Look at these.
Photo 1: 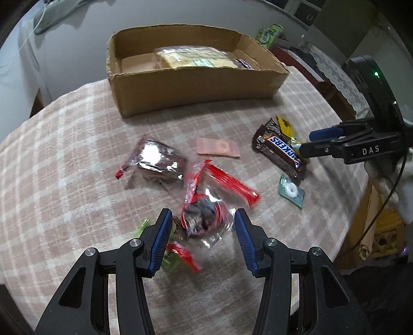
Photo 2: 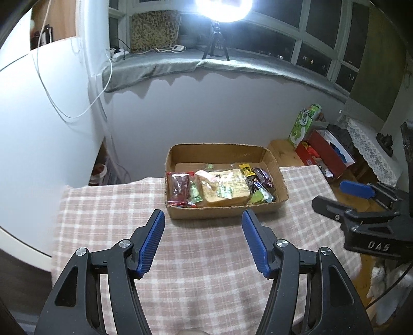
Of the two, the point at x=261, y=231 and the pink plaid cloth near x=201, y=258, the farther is the pink plaid cloth near x=201, y=258.
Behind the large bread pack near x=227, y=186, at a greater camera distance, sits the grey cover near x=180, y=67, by 0.191 m.
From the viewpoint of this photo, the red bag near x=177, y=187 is 0.300 m away.
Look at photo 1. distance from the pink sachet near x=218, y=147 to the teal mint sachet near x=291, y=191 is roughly 0.104 m
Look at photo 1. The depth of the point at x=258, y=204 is 0.161 m.
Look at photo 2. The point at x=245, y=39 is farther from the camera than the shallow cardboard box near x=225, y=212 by 0.713 m.
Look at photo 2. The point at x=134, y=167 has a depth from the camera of 0.909 m.
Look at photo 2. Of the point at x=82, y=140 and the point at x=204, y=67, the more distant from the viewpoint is the point at x=204, y=67.
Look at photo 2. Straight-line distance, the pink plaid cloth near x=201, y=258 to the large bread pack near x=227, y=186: 0.158 m.
